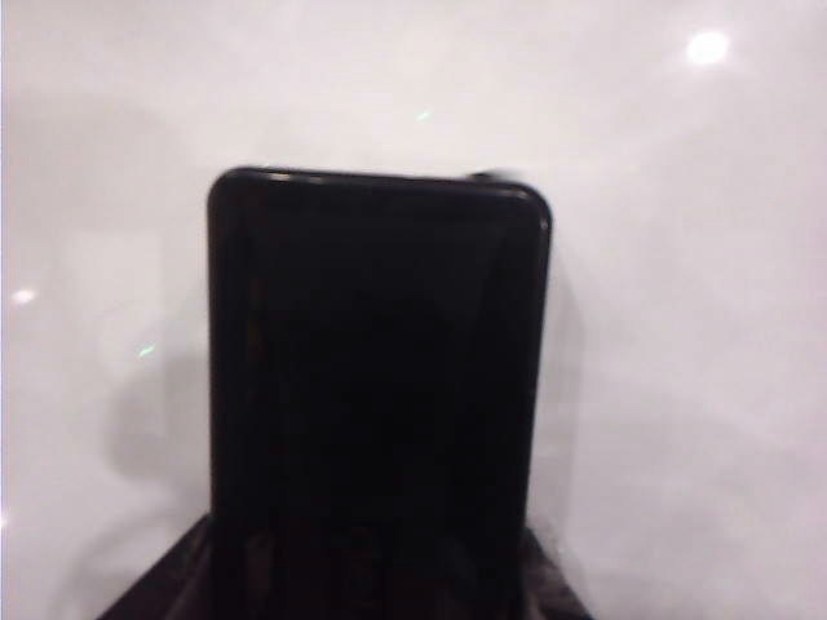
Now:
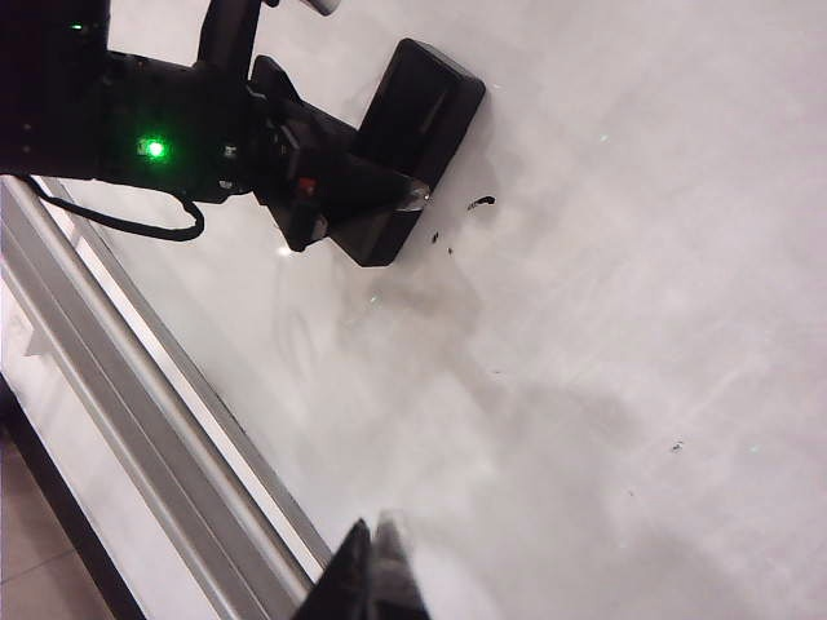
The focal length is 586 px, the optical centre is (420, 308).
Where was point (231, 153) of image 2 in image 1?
moved
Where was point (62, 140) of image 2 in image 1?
moved
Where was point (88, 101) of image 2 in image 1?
moved
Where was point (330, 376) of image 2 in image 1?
out of view
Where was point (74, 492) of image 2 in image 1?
out of view
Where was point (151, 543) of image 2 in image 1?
out of view
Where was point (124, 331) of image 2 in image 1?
out of view
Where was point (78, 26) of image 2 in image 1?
moved
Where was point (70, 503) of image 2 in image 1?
out of view
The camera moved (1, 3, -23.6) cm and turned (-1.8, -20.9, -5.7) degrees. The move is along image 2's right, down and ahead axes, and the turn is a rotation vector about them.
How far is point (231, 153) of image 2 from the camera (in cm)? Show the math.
Match in image 1: it moved, so can't triangulate
Depth by eye: about 26.9 cm
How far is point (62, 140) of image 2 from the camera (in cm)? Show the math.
Match in image 1: it moved, so can't triangulate
Depth by eye: about 23.0 cm
